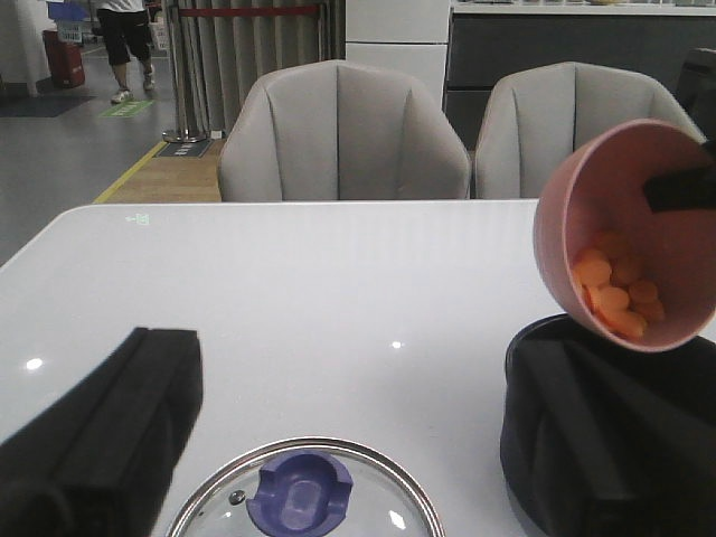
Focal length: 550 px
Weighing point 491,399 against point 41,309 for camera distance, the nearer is point 491,399.
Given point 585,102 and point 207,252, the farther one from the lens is point 585,102.
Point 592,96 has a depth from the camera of 118 cm.
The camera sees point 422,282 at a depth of 65 cm.
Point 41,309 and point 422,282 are 41 cm apart.
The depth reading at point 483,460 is 41 cm.
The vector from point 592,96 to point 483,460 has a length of 99 cm.
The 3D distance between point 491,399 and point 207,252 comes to 41 cm.
